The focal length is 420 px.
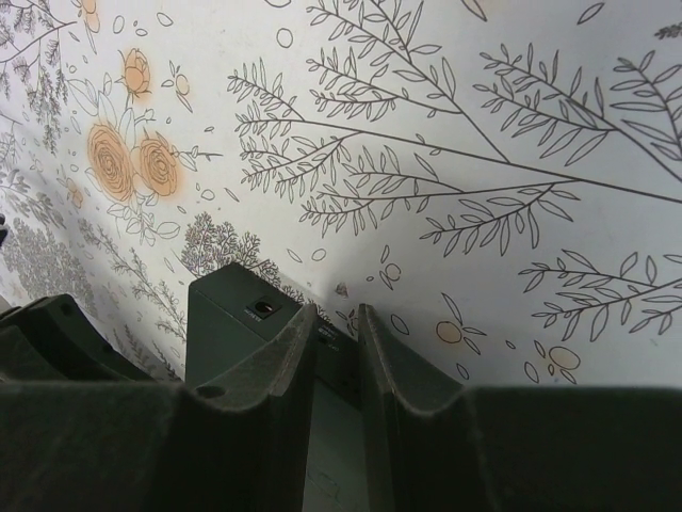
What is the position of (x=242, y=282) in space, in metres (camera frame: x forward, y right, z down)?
(0.173, -0.041, 0.009)

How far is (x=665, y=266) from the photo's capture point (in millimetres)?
96

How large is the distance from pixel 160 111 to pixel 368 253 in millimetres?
110

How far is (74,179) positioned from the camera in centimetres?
23.8

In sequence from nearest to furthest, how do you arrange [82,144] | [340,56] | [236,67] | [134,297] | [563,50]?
[563,50]
[340,56]
[236,67]
[82,144]
[134,297]

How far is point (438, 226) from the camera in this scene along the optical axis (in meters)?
0.12

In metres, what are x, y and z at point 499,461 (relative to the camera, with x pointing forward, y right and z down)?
(0.032, 0.012, 0.015)

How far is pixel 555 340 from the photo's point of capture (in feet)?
0.38

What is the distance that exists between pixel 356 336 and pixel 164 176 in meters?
0.11

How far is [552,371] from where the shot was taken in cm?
12.0

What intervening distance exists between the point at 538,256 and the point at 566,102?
0.127 ft

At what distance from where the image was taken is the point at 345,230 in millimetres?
144

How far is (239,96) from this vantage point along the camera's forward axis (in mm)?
149

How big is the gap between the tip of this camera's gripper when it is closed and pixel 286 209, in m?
0.04

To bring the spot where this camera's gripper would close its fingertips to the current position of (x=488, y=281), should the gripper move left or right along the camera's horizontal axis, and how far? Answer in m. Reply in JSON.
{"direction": "right", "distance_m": 0.044}

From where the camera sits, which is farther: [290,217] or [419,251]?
[290,217]

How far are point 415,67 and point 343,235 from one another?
0.06 metres

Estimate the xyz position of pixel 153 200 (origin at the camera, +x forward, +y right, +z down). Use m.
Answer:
(0.200, -0.090, -0.029)

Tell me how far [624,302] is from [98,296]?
288 millimetres

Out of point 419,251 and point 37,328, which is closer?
point 419,251

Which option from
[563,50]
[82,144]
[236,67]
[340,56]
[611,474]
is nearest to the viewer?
[611,474]

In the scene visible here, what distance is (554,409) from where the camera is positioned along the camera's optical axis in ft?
0.11

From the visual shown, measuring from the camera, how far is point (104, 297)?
10.62 inches

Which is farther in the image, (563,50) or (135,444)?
(563,50)

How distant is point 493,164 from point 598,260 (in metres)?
0.04

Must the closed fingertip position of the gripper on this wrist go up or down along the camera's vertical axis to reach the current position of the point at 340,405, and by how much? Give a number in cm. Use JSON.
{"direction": "down", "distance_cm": 3.0}

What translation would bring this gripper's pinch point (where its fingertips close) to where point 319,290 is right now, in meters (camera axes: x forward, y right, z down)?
(0.012, -0.007, -0.008)
